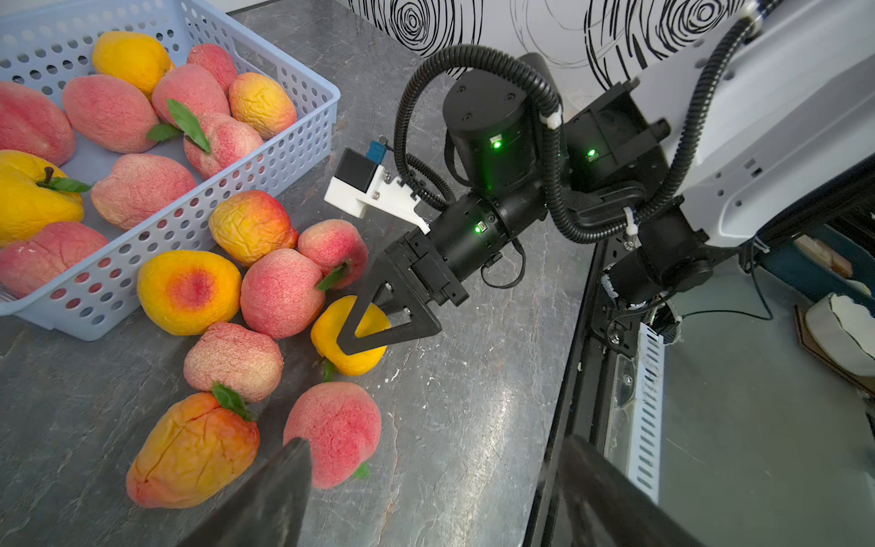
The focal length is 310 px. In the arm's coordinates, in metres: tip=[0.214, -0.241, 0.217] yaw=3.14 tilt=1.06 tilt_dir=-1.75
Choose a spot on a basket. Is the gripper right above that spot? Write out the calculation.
Basket: pixel (80, 304)
Spot straight below the gripper: (364, 471)
Offset right in the image ≈ -0.221 m
Offset up in the image ≈ 0.097 m
Image right, in the arm's axes = (cos(yaw), sin(yaw)) = (cos(3.14), sin(3.14)) = (-1.000, 0.002)
Image up, in the arm's axes = (-sin(yaw), cos(yaw)) = (-0.002, -1.000)
Move = offset right × image right + offset up × image up = -0.221 × (-1.000, 0.002) + 0.097 × (-0.002, -1.000) = (0.221, -0.097) m
Goal = tip + move = (0.214, -0.241) + (0.221, -0.097) = (0.435, -0.338) m
Length of the move = √(0.221² + (-0.097)²) = 0.241 m
Lined up (within 0.02 m)? 0.241 ≥ 0.02, so no
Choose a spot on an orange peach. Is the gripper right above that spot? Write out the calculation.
Orange peach: pixel (250, 223)
Spot straight below the gripper: (364, 471)
Offset right in the image ≈ -0.128 m
Offset up in the image ≈ 0.177 m
Image right, in the arm's axes = (cos(yaw), sin(yaw)) = (cos(3.14), sin(3.14)) = (-1.000, 0.002)
Image up, in the arm's axes = (-sin(yaw), cos(yaw)) = (-0.002, -1.000)
Move = offset right × image right + offset up × image up = -0.128 × (-1.000, 0.002) + 0.177 × (-0.002, -1.000) = (0.128, -0.177) m
Goal = tip + move = (0.214, -0.241) + (0.128, -0.177) = (0.342, -0.418) m
Length of the move = √(0.128² + (-0.177)²) = 0.218 m
Lined up (within 0.02 m)? 0.218 ≥ 0.02, so no
